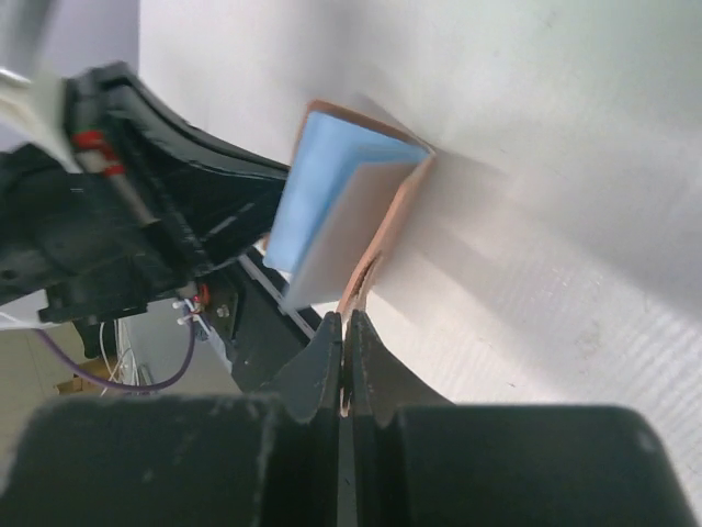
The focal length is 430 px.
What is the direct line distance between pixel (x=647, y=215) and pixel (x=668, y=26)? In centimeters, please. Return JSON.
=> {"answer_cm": 6.9}
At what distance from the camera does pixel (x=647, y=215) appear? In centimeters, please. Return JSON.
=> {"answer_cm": 17.0}
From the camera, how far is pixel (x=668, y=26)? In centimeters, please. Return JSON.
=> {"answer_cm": 15.7}
